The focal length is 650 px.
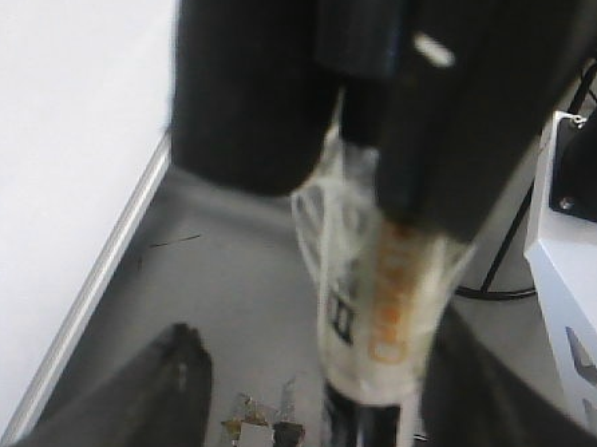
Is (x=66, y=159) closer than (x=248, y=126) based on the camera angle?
No

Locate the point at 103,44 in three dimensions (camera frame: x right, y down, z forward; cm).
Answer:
(-13.5, -12.5, 46.4)

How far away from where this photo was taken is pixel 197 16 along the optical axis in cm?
6.7

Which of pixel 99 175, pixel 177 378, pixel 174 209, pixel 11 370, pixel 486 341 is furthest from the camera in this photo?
pixel 174 209

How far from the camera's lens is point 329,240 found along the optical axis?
0.084 m

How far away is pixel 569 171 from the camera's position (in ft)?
1.416

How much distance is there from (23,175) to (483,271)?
101.0cm

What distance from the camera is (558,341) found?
0.460 metres

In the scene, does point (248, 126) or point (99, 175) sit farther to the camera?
point (99, 175)

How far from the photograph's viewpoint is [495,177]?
6.6cm

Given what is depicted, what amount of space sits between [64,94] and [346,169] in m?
0.398

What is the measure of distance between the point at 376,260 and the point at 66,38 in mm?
410

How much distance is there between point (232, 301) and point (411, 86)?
115.4 cm

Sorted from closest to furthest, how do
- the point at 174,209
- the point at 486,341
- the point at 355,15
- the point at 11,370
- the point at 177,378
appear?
the point at 355,15
the point at 177,378
the point at 11,370
the point at 486,341
the point at 174,209

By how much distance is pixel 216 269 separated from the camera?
122.6cm

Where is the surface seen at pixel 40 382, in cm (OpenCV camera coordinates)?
(-16.4, 10.1, 42.8)

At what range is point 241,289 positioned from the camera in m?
1.209

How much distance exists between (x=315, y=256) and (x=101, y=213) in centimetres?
40.7

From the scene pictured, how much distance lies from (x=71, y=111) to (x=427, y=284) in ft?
1.332

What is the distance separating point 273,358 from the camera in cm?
114.7

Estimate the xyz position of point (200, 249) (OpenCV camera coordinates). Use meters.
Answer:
(-0.185, 0.049, 1.245)

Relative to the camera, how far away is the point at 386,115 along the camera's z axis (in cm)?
6.8

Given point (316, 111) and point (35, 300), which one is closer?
point (316, 111)
